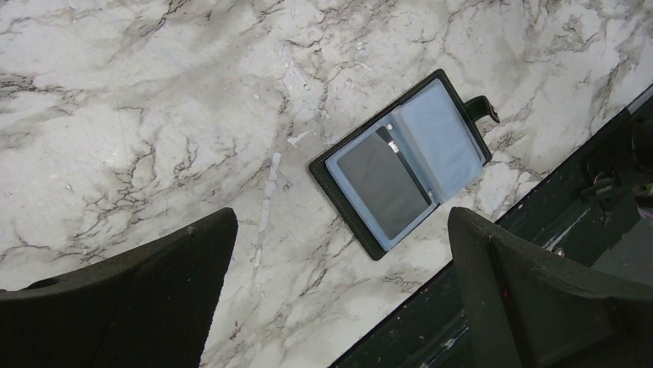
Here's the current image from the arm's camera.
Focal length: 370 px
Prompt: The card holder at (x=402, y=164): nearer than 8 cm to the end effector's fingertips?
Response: No

